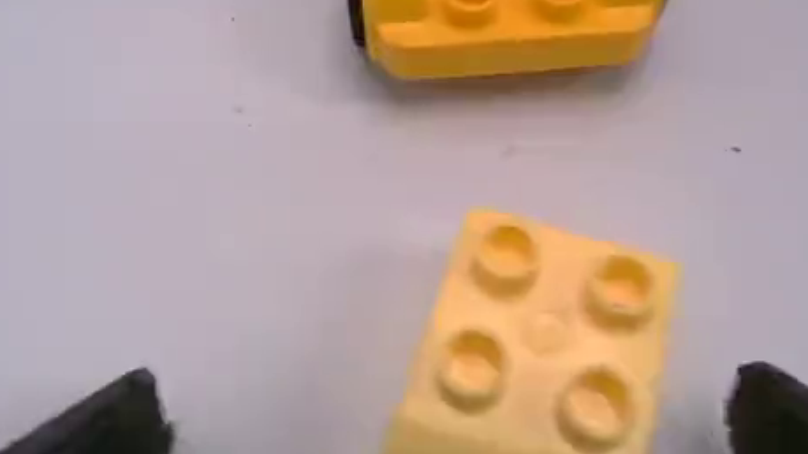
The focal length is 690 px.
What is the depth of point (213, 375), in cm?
11.1
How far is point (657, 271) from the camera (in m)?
0.086
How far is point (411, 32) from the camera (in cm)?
12.4
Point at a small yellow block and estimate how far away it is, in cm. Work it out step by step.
Position in the image: (532, 405)
Edges: (409, 383), (650, 442)
Apparent size = sqrt((650 - 409)^2 + (442 - 383)^2) = 248 px
True size: about 2.8 cm
Depth = focal length * true size / apparent size = 690 * 2.8 / 248 = 7.8 cm
